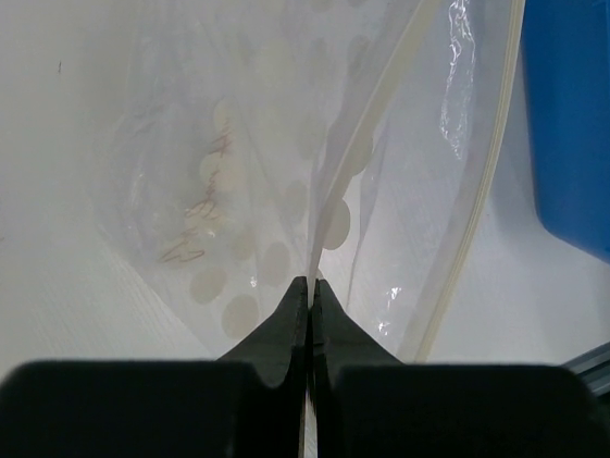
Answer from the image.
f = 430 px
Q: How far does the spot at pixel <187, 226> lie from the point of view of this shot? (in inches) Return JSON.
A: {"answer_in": 12.8}
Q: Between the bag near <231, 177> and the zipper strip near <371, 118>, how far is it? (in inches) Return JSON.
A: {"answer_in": 4.6}
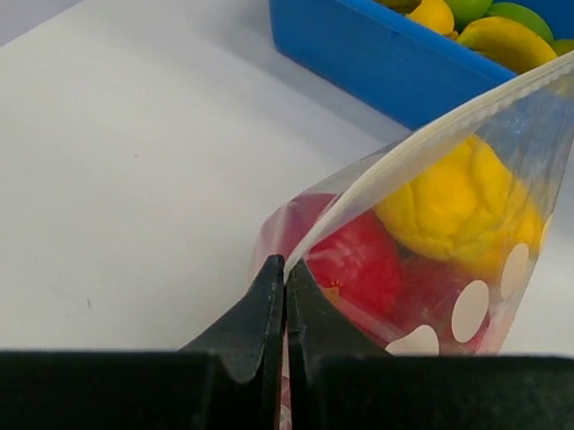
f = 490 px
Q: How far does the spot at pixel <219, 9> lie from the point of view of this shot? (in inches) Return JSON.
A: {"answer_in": 25.1}
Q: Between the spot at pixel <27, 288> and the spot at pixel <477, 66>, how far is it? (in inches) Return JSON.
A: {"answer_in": 16.0}
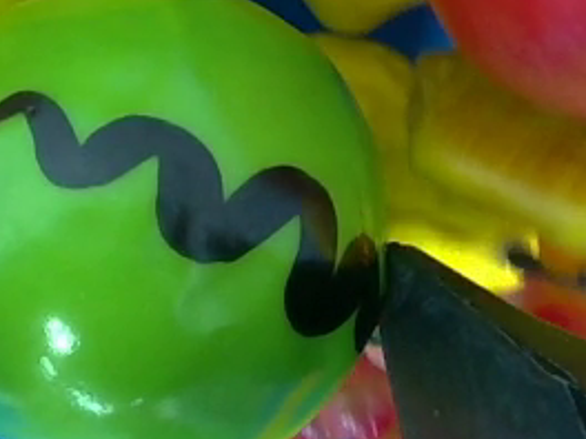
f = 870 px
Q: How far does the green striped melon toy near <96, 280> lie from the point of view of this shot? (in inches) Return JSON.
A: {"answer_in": 4.2}
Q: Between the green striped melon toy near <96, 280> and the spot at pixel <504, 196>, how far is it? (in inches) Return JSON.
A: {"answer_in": 2.4}
